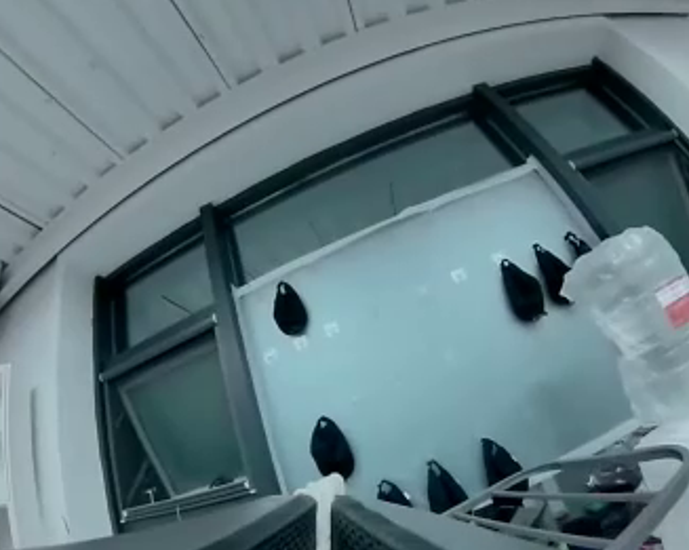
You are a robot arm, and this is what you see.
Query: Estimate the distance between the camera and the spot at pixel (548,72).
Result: About 166 centimetres.
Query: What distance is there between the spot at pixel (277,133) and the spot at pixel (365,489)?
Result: About 165 centimetres.
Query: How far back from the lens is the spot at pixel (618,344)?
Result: About 64 centimetres.
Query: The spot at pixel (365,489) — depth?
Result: About 100 centimetres.
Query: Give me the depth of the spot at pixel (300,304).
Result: About 138 centimetres.
